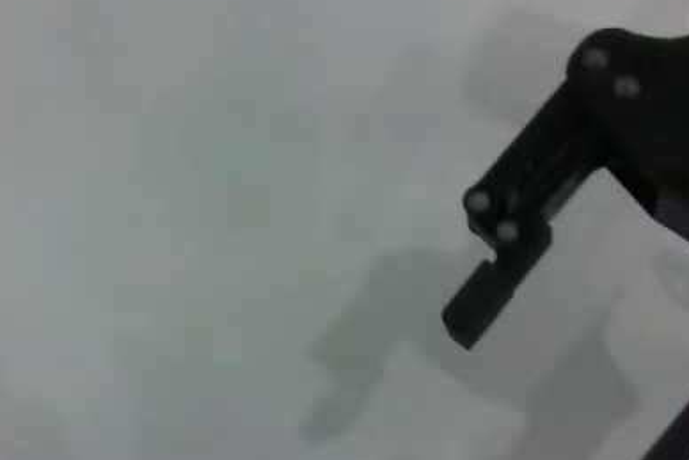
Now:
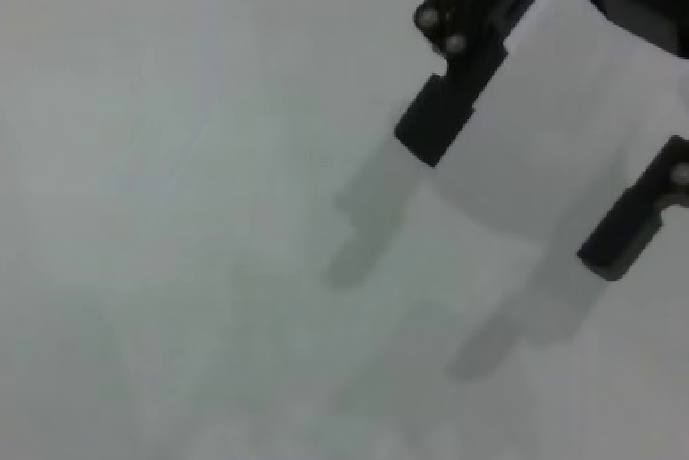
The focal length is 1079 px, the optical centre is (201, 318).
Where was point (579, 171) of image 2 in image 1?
[560, 346]
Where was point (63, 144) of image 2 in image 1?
[26, 259]
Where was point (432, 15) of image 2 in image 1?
[483, 199]
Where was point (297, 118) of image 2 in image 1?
[277, 259]
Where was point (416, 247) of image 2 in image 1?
[396, 406]
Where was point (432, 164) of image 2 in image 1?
[467, 345]
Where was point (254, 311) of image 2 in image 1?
[225, 458]
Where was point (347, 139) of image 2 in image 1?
[328, 287]
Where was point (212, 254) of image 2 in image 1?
[182, 392]
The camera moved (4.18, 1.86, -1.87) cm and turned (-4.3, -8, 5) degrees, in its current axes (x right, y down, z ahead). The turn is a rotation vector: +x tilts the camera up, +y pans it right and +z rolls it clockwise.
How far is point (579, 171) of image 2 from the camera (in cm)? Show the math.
Match in image 1: (560, 346)
Lens distortion: small
Corrected for the turn = (560, 346) rotated by (4.3, 8, -5) degrees = (735, 224)
Parallax in x = 735 − 579 = 156 px
Pixels from centre = 735 − 201 = 534 px
Depth = (focal length × move right − pixels from centre × move ahead) / parallax = (1079 × 4.18 − 534 × (-1.87)) / 156 = (4510.22 − (-998.58)) / 156 = 5508.8 / 156 = 35.3 cm
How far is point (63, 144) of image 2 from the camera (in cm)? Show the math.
Match in image 1: (26, 259)
Lens distortion: small
Corrected for the turn = (26, 259) rotated by (4.3, 8, -5) degrees = (169, 187)
Parallax in x = 169 − 63 = 106 px
Pixels from centre = 169 − 201 = -32 px
Depth = (focal length × move right − pixels from centre × move ahead) / parallax = (1079 × 4.18 − (-32) × (-1.87)) / 106 = (4510.22 − 59.84) / 106 = 4450.38 / 106 = 42.0 cm
